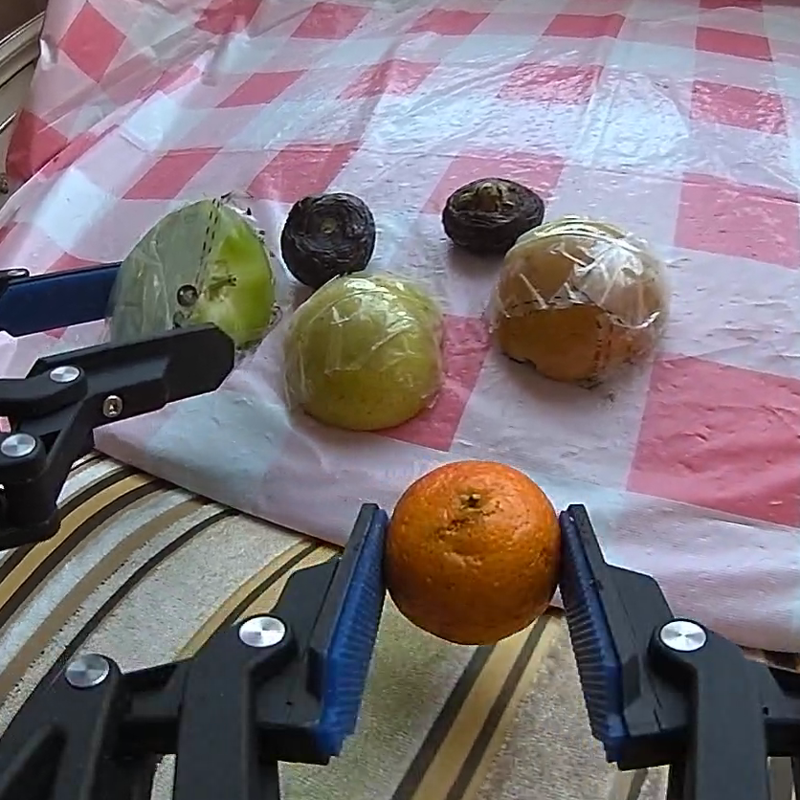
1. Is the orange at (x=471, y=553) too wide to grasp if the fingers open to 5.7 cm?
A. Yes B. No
B
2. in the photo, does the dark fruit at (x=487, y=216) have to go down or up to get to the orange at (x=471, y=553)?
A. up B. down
B
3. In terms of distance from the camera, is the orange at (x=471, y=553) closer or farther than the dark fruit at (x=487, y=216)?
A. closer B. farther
A
